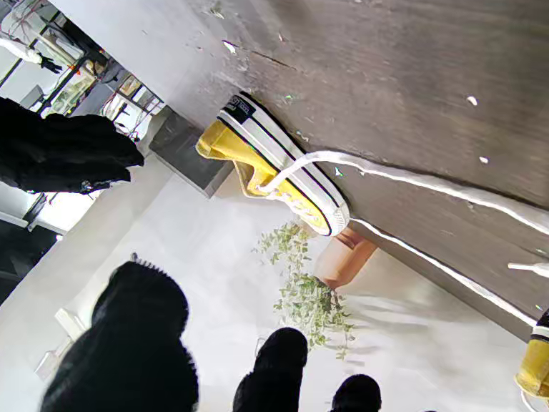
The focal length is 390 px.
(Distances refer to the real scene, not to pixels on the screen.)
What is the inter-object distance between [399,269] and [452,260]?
0.753 feet

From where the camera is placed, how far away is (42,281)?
95.5cm

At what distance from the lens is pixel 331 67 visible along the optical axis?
206mm

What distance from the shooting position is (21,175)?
0.953 ft

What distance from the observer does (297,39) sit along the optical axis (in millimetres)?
208

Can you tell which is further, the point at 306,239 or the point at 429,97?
the point at 306,239

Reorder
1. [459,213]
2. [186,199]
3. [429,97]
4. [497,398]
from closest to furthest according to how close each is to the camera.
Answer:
[429,97]
[459,213]
[497,398]
[186,199]

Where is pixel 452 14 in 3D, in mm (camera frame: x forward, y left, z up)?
(112, -53, 56)

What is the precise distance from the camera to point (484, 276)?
31.5cm

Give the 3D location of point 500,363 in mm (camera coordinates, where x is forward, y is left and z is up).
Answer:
(434, -279, -195)

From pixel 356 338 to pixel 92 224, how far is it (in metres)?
0.694

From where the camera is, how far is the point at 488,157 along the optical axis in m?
0.162

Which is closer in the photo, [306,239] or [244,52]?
[244,52]

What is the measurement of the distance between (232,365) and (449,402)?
0.359 metres

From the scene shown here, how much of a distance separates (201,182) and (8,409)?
1.975 feet

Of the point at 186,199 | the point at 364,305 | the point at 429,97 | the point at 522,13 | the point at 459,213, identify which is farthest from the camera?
the point at 186,199

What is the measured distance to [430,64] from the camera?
0.463 feet

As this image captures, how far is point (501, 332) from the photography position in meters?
0.450

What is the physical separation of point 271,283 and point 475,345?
353 mm

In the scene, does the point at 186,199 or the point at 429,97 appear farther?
the point at 186,199

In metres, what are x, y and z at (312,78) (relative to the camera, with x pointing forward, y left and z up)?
(0.234, -0.023, 0.074)

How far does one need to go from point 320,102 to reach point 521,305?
0.802ft

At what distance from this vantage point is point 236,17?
242 millimetres
